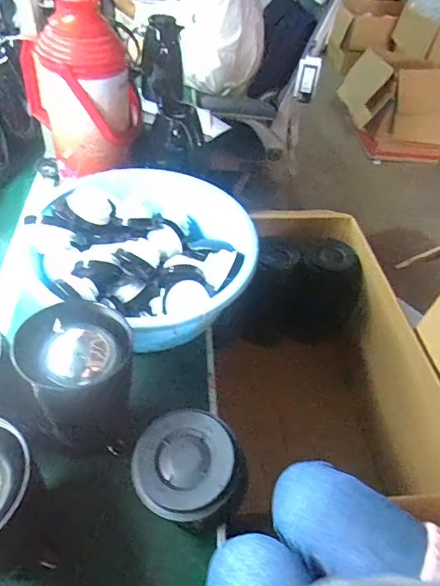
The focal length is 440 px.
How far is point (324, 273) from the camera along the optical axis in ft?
3.715

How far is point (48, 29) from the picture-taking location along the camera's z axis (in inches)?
28.75

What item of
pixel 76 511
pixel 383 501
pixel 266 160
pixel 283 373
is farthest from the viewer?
pixel 266 160

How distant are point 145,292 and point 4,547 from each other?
1.281ft

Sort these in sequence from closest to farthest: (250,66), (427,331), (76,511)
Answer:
(76,511)
(427,331)
(250,66)

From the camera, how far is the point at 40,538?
517 mm

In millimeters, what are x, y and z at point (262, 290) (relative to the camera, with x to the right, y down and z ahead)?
(112, -6, 1164)

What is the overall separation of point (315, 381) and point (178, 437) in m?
0.808

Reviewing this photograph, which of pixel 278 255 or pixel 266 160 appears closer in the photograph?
pixel 278 255

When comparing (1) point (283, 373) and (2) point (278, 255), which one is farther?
(1) point (283, 373)

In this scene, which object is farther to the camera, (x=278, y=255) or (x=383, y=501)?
(x=278, y=255)

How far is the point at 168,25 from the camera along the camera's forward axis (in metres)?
1.217

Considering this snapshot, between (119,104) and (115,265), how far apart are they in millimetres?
343

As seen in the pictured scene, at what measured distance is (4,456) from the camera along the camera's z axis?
435 mm

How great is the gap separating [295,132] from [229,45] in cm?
63.9

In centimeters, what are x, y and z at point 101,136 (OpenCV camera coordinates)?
(-21.6, -28.6, 80.8)

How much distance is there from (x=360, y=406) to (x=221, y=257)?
2.483ft

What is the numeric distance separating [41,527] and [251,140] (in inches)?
51.16

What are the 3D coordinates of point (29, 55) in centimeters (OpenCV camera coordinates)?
(-33.5, -41.7, 77.7)

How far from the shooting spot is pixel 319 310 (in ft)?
3.914

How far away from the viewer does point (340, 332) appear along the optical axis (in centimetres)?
122.1

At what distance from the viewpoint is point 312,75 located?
1.454 meters

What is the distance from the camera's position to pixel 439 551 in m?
0.449
